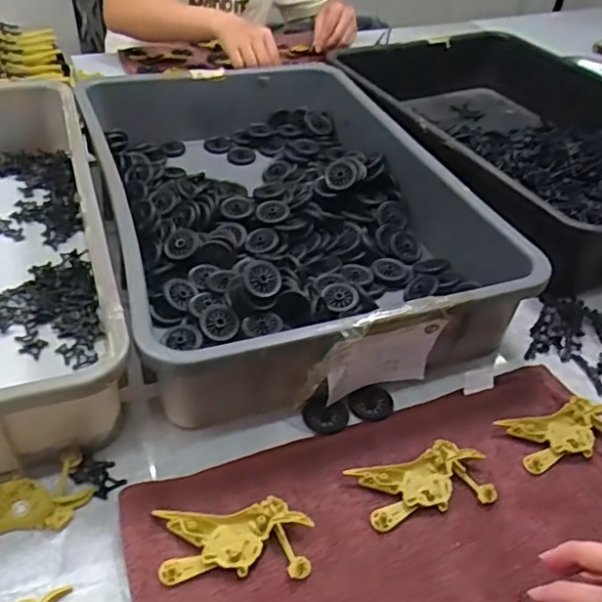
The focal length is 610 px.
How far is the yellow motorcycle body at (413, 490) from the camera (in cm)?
45.7
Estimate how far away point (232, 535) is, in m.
0.407
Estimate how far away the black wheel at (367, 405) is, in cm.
52.3
